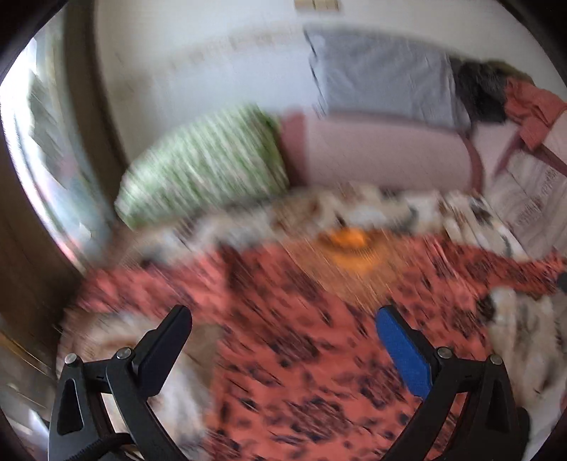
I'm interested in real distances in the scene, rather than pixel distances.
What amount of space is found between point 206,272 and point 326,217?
317 millimetres

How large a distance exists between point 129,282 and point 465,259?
0.79 meters

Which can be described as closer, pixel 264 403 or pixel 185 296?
pixel 264 403

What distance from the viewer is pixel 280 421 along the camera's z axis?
21.9 cm

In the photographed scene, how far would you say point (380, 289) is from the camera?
0.36 meters

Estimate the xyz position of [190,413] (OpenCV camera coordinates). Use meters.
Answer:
(-0.133, 0.243, 0.220)

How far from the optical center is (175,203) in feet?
1.77

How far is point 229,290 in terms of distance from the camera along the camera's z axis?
376mm

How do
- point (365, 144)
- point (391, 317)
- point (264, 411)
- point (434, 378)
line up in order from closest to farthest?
point (434, 378) → point (391, 317) → point (264, 411) → point (365, 144)

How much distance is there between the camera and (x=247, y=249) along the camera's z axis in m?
0.47

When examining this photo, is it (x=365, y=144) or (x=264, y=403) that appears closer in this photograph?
(x=264, y=403)

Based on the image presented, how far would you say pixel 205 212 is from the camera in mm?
590

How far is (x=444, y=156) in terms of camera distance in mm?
558

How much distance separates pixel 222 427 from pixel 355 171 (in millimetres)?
703

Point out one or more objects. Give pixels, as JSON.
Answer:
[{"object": "tan strip", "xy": [316, 3]}]

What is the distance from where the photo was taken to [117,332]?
322 mm

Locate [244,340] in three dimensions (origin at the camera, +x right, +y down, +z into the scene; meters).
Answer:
(-0.059, 0.149, 0.308)

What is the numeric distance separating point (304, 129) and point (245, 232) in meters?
0.39
